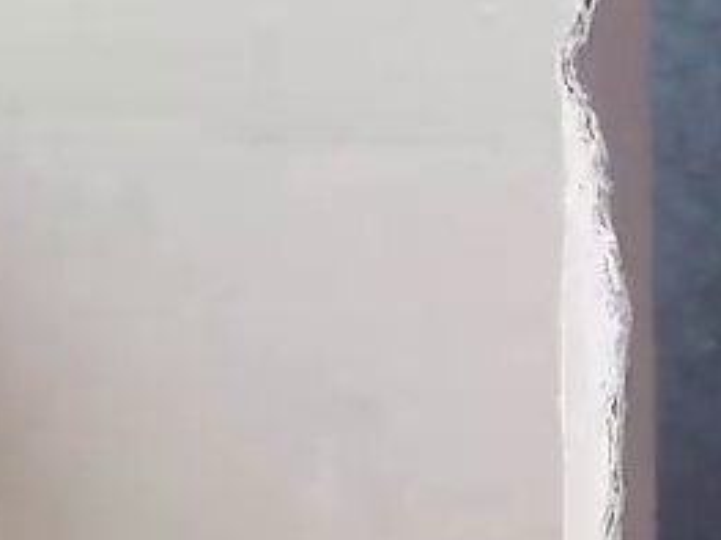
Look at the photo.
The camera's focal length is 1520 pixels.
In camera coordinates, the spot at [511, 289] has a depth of 18.5 centimeters.
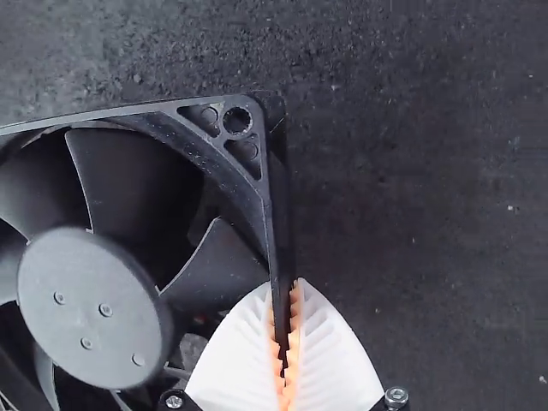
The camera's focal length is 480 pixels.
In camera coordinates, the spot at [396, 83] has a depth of 12.9 centimeters.
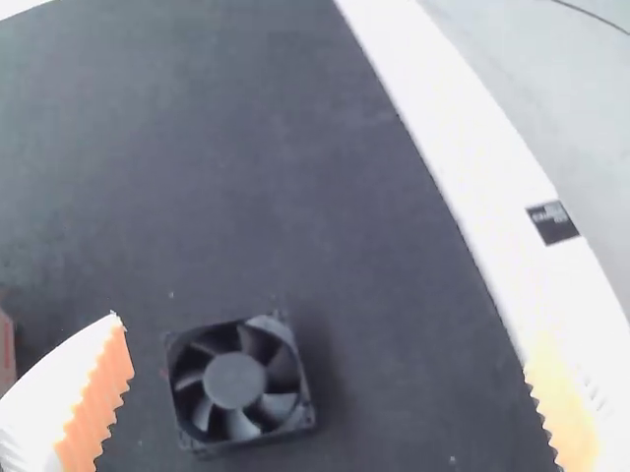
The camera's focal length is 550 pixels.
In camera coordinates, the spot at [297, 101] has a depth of 55.4 centimeters.
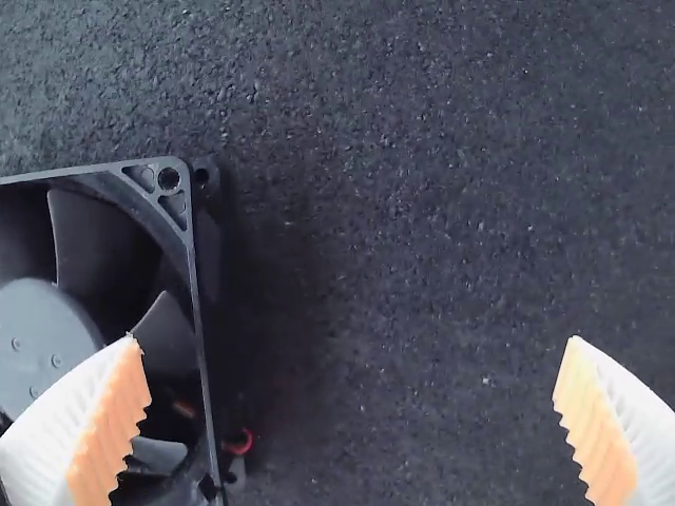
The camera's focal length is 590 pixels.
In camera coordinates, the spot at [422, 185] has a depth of 14.4 centimeters.
